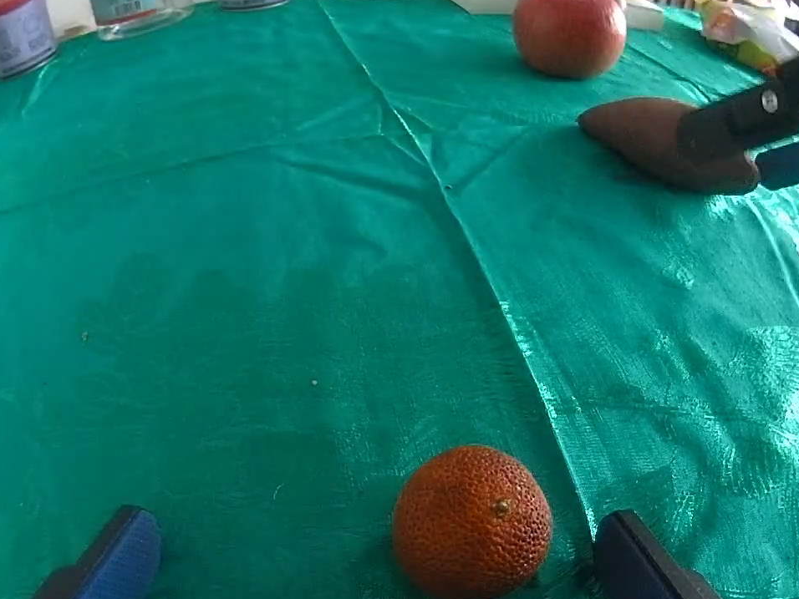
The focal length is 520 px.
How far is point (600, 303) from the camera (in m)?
0.154
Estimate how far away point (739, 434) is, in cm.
12.6
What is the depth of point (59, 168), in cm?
20.8
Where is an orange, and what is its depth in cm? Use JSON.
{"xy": [470, 523], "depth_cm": 8.9}
